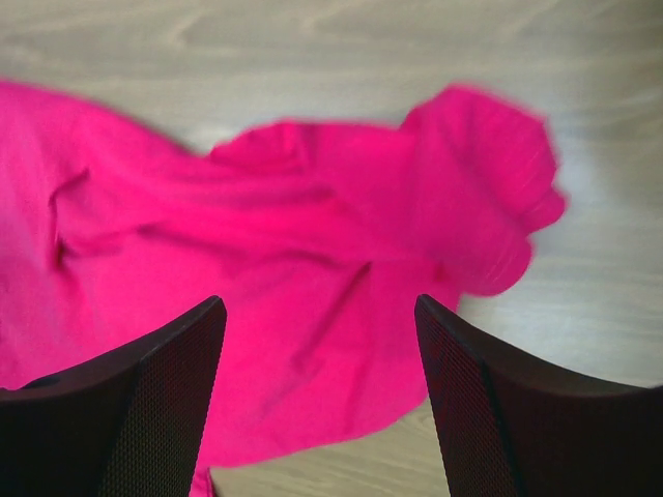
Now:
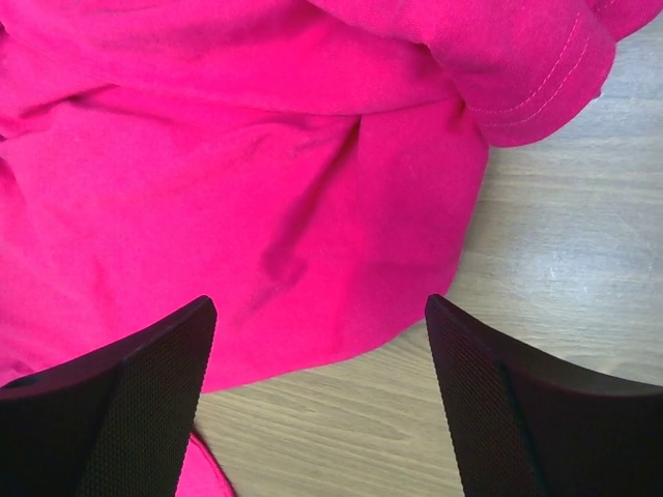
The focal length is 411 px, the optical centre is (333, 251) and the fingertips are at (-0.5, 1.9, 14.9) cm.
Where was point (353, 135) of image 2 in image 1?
[363, 272]
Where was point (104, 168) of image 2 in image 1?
[159, 283]
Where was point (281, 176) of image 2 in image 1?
[307, 298]
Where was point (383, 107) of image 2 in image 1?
[387, 258]
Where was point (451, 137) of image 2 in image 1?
[436, 281]
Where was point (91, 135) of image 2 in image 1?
[152, 258]
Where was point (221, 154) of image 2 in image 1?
[259, 279]
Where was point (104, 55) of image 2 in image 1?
[174, 203]
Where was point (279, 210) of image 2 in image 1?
[306, 323]
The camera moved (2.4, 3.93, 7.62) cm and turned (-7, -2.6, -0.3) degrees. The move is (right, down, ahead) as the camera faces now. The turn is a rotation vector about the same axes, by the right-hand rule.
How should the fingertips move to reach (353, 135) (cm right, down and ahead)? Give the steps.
In image 1: (363, 272)
Lens distortion: small
Corrected for the turn = (363, 272) rotated by (7, 2.6, 0.3) degrees = (382, 222)
Parallax in y = 222 − 135 = 87 px
Pixels from centre = 222 − 251 = -29 px
Depth = (focal length × move down − pixels from centre × move ahead) / parallax = (411 × 3.93 − (-29) × 7.62) / 87 = (1615.23 − (-220.98)) / 87 = 1836.21 / 87 = 21.1 cm
Right of the camera = (x − centre x) × depth / focal length = (353 − 333) × 21.1 / 411 = 1.0 cm
Down from the camera = (y − centre y) × depth / focal length = (135 − 251) × 21.1 / 411 = -6.0 cm
From the fingertips = (right, down, depth) − fingertips = (1.0, -6.0, 21.1) − (-0.5, 1.9, 14.9) = (1.5, -7.9, 6.2) cm
Between the fingers? no
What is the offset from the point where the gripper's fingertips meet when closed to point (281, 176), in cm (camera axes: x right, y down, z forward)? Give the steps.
In image 1: (307, 298)
Lens distortion: small
Corrected for the turn = (307, 298) rotated by (7, 2.6, 0.3) degrees = (326, 247)
Parallax in y = 247 − 176 = 71 px
Pixels from centre = 247 − 251 = -4 px
Depth = (focal length × move down − pixels from centre × move ahead) / parallax = (411 × 3.93 − (-4) × 7.62) / 71 = (1615.23 − (-30.48)) / 71 = 1645.71 / 71 = 23.2 cm
Right of the camera = (x − centre x) × depth / focal length = (281 − 333) × 23.2 / 411 = -2.9 cm
Down from the camera = (y − centre y) × depth / focal length = (176 − 251) × 23.2 / 411 = -4.2 cm
From the fingertips = (right, down, depth) − fingertips = (-2.9, -4.2, 23.2) − (-0.5, 1.9, 14.9) = (-2.4, -6.1, 8.3) cm
Between the fingers? no
